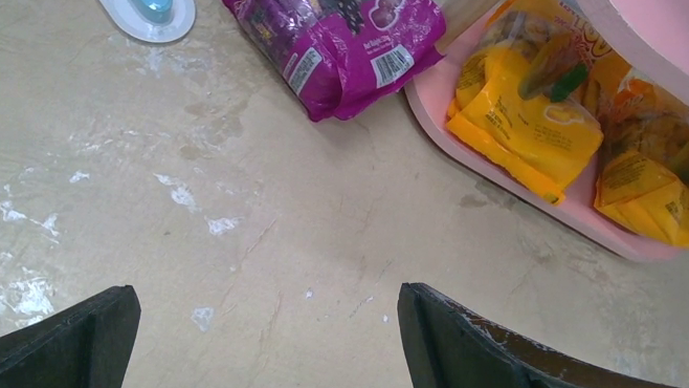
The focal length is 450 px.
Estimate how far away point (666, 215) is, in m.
0.40
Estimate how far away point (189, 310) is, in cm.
32.3
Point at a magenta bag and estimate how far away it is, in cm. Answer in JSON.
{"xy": [342, 21], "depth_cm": 34.2}
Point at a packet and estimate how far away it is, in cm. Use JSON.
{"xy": [521, 120], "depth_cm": 38.9}
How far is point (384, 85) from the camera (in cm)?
36.2
